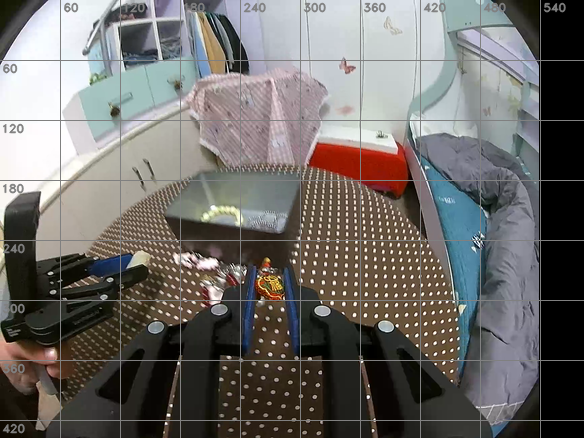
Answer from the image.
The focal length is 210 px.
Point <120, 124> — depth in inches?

~26.6 in

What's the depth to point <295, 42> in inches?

~43.0 in

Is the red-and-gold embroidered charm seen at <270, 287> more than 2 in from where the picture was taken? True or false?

True

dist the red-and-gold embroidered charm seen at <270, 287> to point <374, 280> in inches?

~5.5 in

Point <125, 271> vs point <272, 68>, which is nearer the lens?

Point <125, 271>

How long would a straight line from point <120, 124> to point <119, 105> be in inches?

~3.4 in

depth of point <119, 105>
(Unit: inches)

~25.0 in

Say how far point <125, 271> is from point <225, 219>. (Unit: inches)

~4.5 in

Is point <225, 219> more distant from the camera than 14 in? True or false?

False

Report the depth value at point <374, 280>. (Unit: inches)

~7.8 in

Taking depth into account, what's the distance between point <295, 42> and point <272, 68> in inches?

~11.4 in

